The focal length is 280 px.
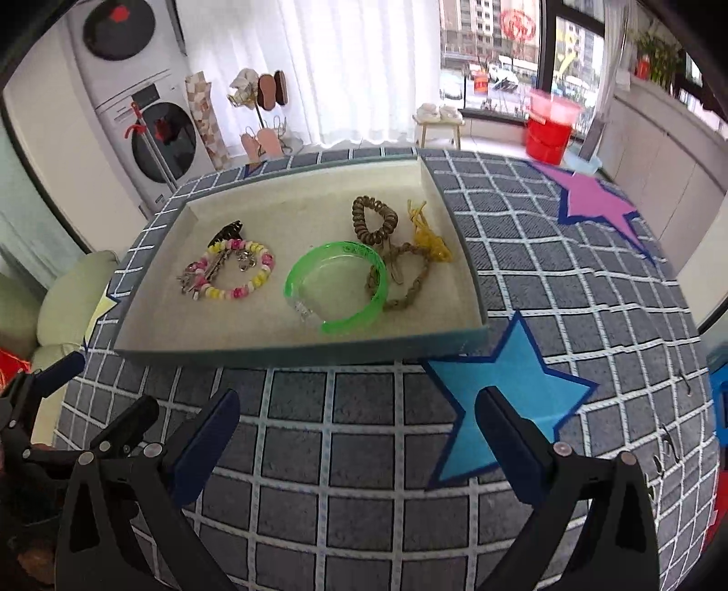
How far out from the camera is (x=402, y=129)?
4.892 feet

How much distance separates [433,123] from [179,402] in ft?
5.426

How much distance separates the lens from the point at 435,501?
125 millimetres

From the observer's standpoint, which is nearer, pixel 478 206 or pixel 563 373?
pixel 563 373

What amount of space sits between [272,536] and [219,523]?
38 millimetres

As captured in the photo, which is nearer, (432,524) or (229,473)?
(432,524)

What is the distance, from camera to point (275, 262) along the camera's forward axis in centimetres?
23.7

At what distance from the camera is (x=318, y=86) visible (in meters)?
1.276

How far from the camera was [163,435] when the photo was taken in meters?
0.161

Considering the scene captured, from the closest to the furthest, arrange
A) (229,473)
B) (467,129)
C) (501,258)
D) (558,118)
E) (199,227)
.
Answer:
(229,473) < (501,258) < (199,227) < (558,118) < (467,129)

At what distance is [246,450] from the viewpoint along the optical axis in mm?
153

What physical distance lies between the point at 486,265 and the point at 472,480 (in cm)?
16.2

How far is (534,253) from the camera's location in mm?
213

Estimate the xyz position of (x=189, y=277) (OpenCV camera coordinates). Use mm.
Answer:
(-163, -32, 238)

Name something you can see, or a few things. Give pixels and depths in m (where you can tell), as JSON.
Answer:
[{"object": "blue star", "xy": [509, 378], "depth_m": 0.158}, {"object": "yellow cord", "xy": [430, 237]}, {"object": "pink-and-yellow bead bracelet", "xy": [245, 277]}, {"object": "dark hair clip", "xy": [226, 230], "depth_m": 0.248}, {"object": "braided cord", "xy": [409, 277]}, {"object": "brown coil hair tie", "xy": [374, 220]}]

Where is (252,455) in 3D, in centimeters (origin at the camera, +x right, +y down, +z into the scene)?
(-6.5, 9.2, 15.1)

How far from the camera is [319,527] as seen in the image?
0.123 m

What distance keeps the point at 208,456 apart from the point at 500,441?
97 mm
